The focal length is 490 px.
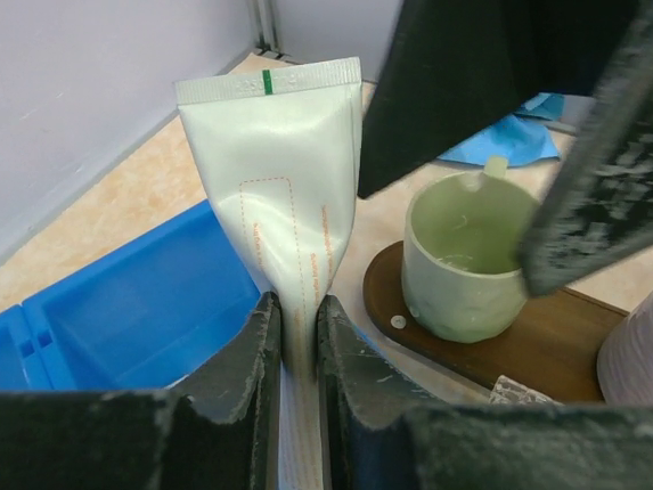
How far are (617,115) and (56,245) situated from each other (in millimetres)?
509

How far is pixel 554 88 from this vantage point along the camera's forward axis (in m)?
0.17

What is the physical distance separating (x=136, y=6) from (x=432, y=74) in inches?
19.71

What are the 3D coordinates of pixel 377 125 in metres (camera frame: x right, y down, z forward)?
(0.016, -0.037, 0.153)

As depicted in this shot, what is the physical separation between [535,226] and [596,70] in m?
0.09

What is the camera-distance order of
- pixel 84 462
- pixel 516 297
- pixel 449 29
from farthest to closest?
pixel 516 297
pixel 449 29
pixel 84 462

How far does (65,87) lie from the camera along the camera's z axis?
1.630ft

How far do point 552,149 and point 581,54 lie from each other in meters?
0.38

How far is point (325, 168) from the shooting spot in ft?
0.42

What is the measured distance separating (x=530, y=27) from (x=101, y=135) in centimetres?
51.4

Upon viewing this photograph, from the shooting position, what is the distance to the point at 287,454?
140 millimetres

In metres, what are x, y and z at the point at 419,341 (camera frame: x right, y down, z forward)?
(0.066, 0.069, 0.356)

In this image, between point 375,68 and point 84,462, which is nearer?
point 84,462

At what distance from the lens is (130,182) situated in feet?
1.74

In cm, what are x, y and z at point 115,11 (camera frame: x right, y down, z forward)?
(-22.8, -25.2, 51.6)

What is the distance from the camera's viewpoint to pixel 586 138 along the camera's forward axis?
0.277 ft

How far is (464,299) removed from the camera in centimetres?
30.1

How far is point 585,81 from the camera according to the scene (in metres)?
0.16

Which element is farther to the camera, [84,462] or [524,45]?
[524,45]

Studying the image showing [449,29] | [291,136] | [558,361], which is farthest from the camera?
[558,361]

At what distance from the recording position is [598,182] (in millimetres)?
85

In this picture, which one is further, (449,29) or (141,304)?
(141,304)

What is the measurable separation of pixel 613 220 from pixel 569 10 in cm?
9.1
